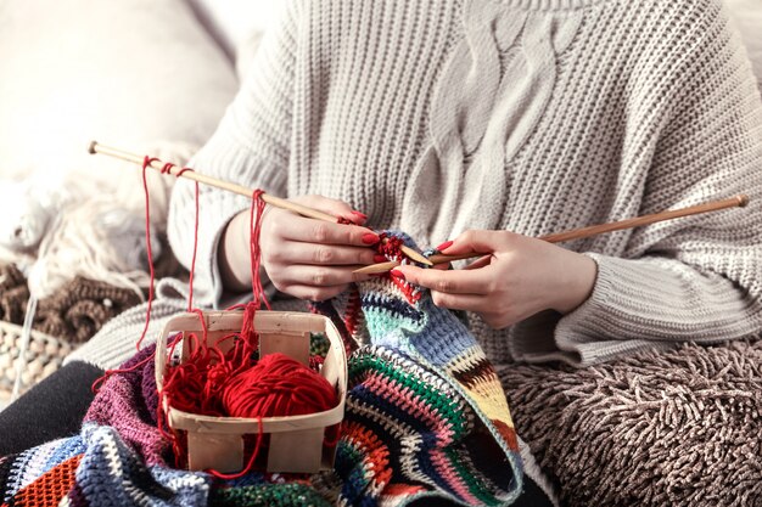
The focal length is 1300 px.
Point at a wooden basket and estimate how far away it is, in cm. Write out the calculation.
Pixel: (280, 431)
Edges: (175, 431), (346, 358)
Span in pixels = √((346 − 175)² + (431 − 358)²) = 186 px
Actual span ≈ 13.9 cm
Distance = focal length × actual span / span in pixels = 1300 × 13.9 / 186 = 97.2 cm
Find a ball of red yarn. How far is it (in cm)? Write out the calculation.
Pixel: (278, 389)
Edges: (222, 393), (335, 389)
Span in pixels = √((335 − 222)² + (393 − 389)²) = 113 px
Actual span ≈ 8.6 cm
Distance = focal length × actual span / span in pixels = 1300 × 8.6 / 113 = 98.9 cm
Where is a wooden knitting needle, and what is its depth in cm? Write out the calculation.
Pixel: (588, 230)
Edges: (358, 270), (745, 201)
Span in pixels = √((745 − 358)² + (270 − 201)²) = 393 px
Actual span ≈ 33.9 cm
Distance = focal length × actual span / span in pixels = 1300 × 33.9 / 393 = 112.1 cm
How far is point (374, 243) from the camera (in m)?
1.113
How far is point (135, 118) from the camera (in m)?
1.604
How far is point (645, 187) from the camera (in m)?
1.258
